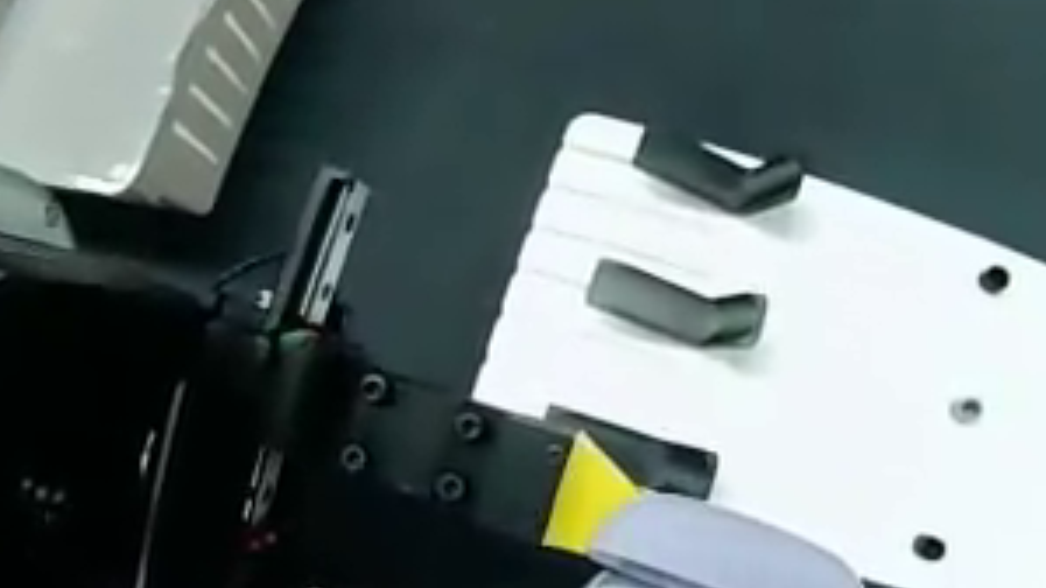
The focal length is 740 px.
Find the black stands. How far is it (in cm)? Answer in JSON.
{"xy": [676, 299], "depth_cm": 27.8}
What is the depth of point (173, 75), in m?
0.26
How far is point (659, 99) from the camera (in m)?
0.32
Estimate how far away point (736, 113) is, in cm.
31.9
